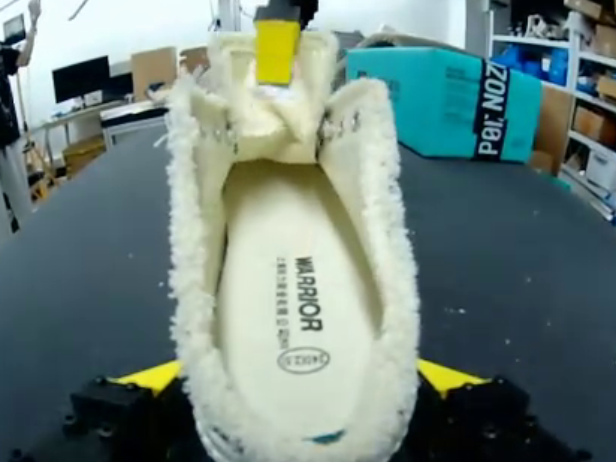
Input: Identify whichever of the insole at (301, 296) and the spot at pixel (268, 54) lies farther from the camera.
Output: spot at pixel (268, 54)
